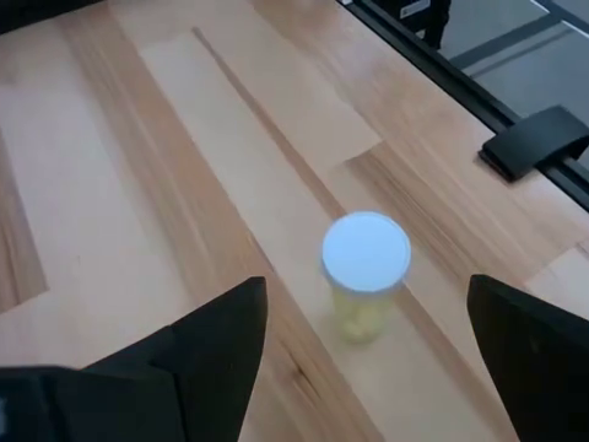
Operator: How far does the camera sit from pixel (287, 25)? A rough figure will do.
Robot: Its depth is about 0.28 metres.
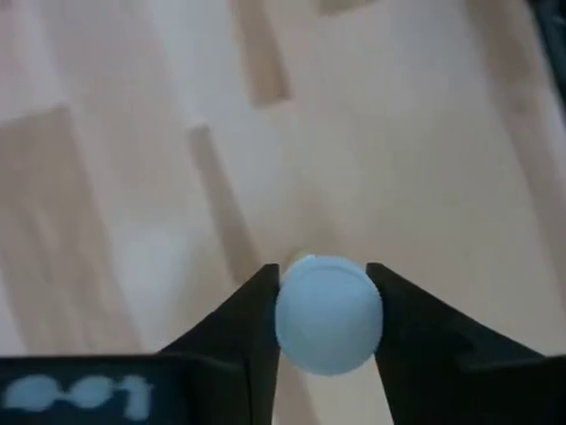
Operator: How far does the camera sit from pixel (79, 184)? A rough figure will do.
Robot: Its depth is about 0.16 metres.
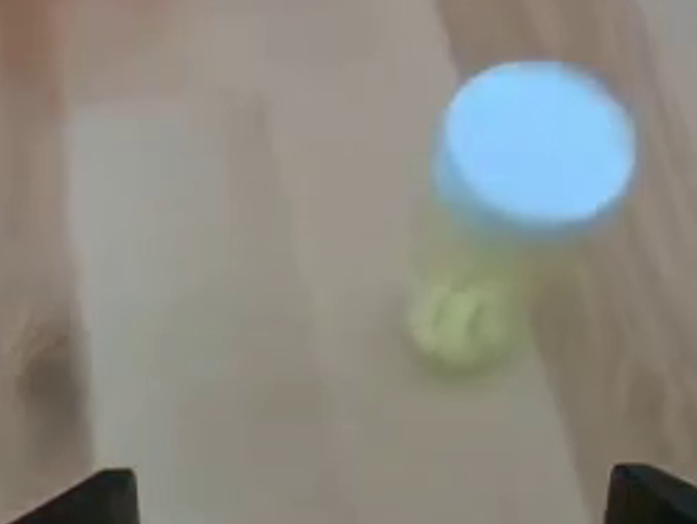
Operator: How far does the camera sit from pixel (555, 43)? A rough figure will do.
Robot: Its depth is about 0.23 metres.
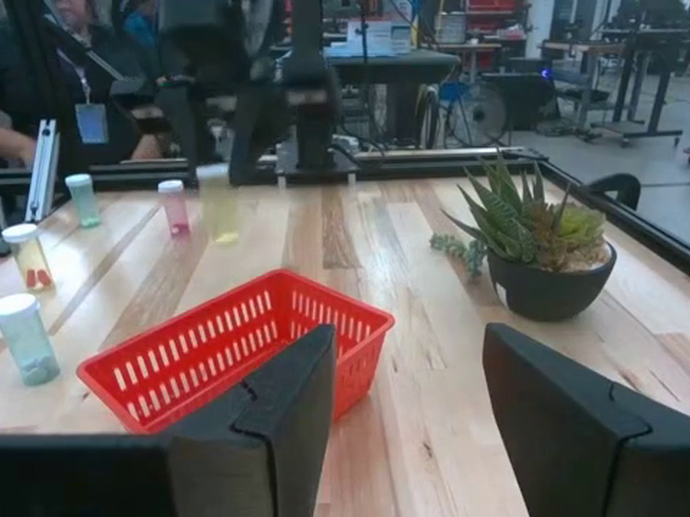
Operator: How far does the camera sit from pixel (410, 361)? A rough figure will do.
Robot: Its depth is about 0.34 metres.
